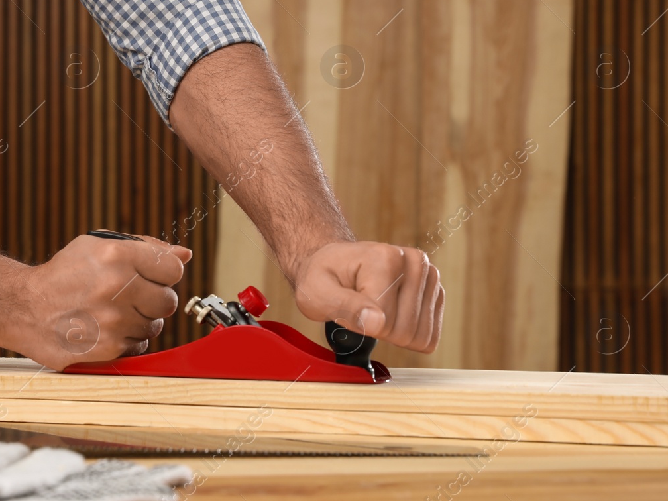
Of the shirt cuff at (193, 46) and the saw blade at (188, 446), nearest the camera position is the saw blade.
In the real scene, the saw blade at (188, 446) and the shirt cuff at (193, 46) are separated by 432mm, point to point.
